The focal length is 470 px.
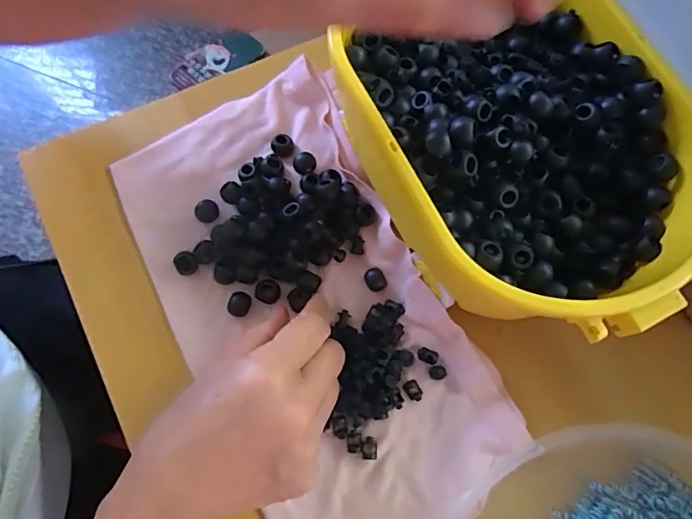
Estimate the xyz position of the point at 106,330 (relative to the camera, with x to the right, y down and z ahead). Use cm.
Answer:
(-15.1, 4.4, 30.5)

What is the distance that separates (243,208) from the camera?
0.313 m

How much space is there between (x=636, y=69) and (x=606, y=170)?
0.189 feet

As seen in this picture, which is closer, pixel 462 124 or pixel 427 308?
pixel 462 124

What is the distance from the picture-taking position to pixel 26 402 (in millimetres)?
328

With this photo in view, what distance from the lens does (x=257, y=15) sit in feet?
0.581

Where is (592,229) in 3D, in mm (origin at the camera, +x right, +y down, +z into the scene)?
(137, -17, 259)

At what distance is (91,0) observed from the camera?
0.198 metres

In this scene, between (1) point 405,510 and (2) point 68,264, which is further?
(2) point 68,264

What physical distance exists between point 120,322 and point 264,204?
0.387 feet

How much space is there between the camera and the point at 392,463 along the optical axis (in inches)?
11.09

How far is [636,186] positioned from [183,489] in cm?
27.7

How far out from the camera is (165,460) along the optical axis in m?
0.218

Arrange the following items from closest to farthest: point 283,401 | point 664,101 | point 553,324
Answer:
point 283,401 → point 664,101 → point 553,324

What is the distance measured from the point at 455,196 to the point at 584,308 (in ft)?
0.282

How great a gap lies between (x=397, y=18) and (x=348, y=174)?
166mm

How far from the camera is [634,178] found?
10.19 inches

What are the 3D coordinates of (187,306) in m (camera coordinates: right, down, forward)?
(-0.101, 0.029, 0.308)

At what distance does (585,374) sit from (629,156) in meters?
0.138

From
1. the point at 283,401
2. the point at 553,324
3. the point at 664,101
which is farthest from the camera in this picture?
the point at 553,324

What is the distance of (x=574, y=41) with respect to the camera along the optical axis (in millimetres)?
277

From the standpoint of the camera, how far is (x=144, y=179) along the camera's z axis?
0.327 m

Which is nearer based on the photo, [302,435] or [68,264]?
[302,435]
